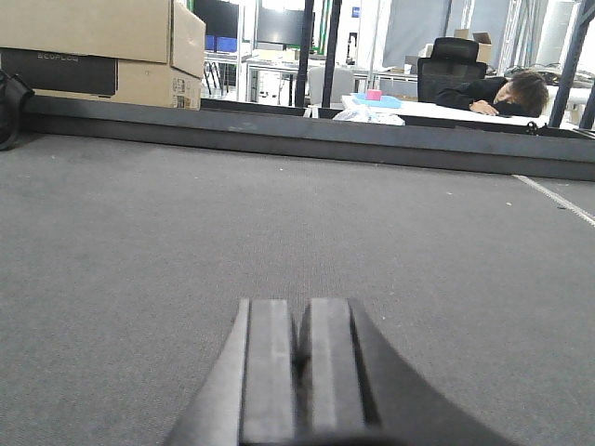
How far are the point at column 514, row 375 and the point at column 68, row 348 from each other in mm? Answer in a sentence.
The point at column 68, row 348 lies at a distance from the point at column 514, row 375 of about 332 mm.
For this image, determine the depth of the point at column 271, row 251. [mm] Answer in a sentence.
The camera sees the point at column 271, row 251 at a depth of 516 mm.
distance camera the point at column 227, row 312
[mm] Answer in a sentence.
Relative to the camera, the point at column 227, row 312 sits at a depth of 396 mm.
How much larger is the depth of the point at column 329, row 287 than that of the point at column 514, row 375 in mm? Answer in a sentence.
In this image, the point at column 329, row 287 is behind the point at column 514, row 375 by roughly 100 mm.
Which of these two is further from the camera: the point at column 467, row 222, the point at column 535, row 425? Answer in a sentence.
Of the point at column 467, row 222 and the point at column 535, row 425, the more distant from the viewpoint is the point at column 467, row 222.
